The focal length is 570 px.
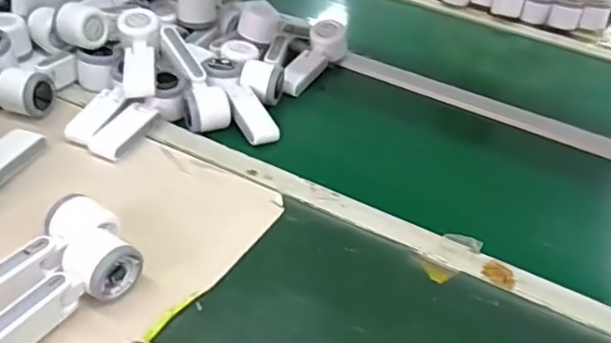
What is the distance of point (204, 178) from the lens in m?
0.716

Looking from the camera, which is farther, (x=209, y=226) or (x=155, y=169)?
(x=155, y=169)

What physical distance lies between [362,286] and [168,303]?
0.650 feet

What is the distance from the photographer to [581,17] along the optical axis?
1.180m

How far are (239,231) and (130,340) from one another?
0.173 m

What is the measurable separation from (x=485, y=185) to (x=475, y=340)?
0.598m

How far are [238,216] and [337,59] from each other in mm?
412

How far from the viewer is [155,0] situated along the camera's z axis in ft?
3.211

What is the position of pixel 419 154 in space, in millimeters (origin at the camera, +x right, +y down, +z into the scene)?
(207, -30, 1036)

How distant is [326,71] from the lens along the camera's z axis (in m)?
0.972

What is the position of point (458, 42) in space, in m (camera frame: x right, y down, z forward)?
(0.381, -0.316, 1.438)

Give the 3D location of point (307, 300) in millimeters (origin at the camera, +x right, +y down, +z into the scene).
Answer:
(2, 133, 576)

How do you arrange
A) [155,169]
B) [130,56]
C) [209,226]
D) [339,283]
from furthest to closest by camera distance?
[130,56] > [155,169] > [209,226] > [339,283]

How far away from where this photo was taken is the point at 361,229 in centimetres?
66.1

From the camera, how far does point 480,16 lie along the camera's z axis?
4.006ft

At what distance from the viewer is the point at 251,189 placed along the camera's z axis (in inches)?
27.65

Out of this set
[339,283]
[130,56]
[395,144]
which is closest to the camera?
[339,283]

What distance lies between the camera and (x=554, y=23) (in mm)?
1201

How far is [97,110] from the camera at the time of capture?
0.779 meters

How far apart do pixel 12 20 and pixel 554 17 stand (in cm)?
99.9

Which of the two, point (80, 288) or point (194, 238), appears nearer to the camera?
point (80, 288)

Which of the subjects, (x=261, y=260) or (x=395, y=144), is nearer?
(x=261, y=260)

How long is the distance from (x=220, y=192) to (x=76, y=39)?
12.84 inches
